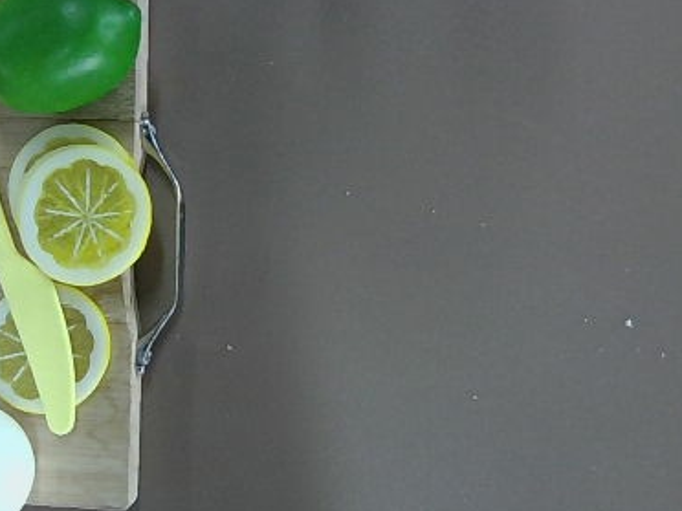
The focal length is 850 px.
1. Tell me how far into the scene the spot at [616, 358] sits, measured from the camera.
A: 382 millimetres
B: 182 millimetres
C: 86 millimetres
A: 382 millimetres
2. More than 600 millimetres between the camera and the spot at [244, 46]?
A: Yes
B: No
B: No
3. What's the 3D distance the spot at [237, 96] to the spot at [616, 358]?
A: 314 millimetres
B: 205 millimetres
B: 205 millimetres
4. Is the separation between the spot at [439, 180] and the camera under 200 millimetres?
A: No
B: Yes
A: No
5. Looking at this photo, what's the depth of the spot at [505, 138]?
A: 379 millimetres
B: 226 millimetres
A: 379 millimetres
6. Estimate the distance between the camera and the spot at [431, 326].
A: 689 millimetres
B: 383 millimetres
B: 383 millimetres
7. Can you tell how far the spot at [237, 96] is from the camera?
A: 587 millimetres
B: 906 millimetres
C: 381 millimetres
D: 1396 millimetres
C: 381 millimetres
